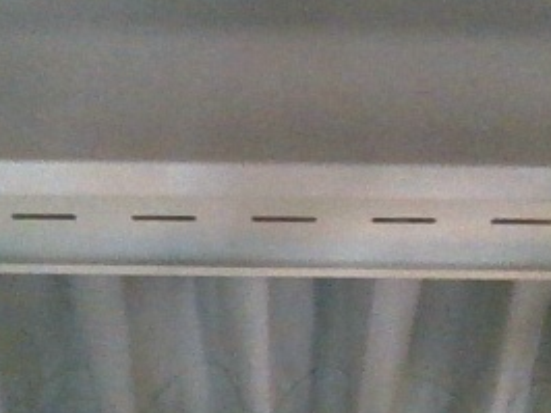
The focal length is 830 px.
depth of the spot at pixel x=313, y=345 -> ~78.2cm
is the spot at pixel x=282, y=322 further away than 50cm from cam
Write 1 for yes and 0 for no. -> 1
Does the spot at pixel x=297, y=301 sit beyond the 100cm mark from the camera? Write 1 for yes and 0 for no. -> 0
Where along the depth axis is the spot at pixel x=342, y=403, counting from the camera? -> ~80.5cm
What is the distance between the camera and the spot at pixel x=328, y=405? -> ~81.4cm
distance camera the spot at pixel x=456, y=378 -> ~81.7cm
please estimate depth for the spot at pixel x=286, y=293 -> ~73.5cm
